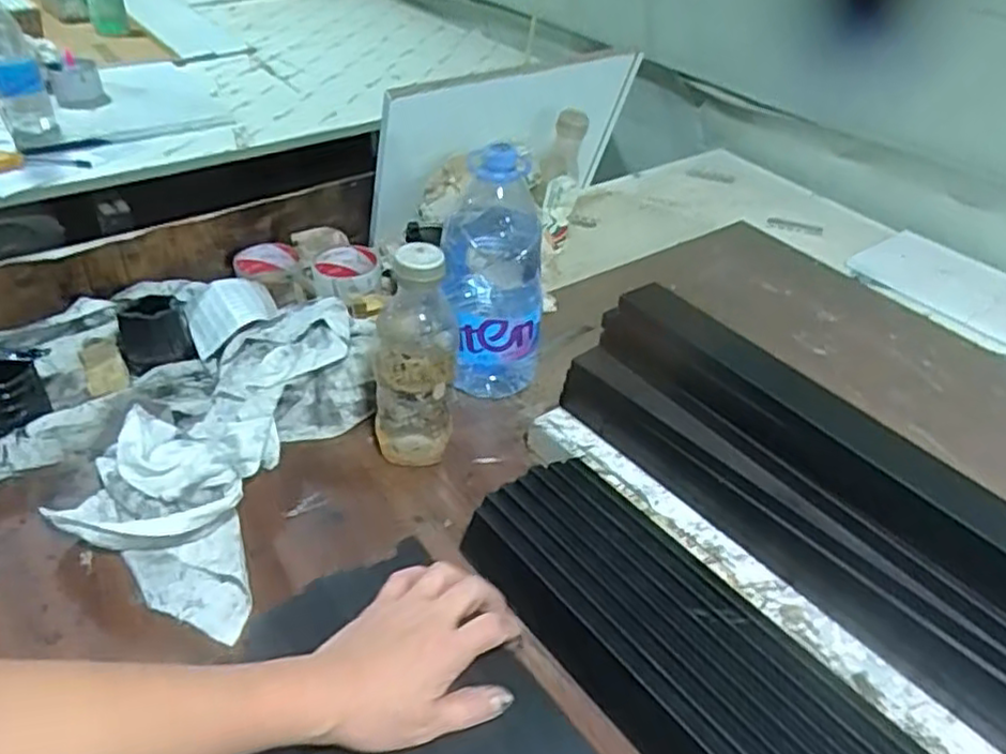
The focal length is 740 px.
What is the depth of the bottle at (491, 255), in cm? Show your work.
Edge pixels: (489, 145), (494, 398)
True span ≈ 24.4 cm
Apparent span = √((494 - 489)² + (398 - 145)²) = 253 px
Depth = focal length · true span / apparent span = 740 · 24.4 / 253 = 71.4 cm
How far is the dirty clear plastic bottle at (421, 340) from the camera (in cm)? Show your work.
Edge pixels: (424, 242), (407, 466)
True span ≈ 19.5 cm
Apparent span = √((424 - 407)² + (466 - 242)²) = 225 px
Depth = focal length · true span / apparent span = 740 · 19.5 / 225 = 64.1 cm
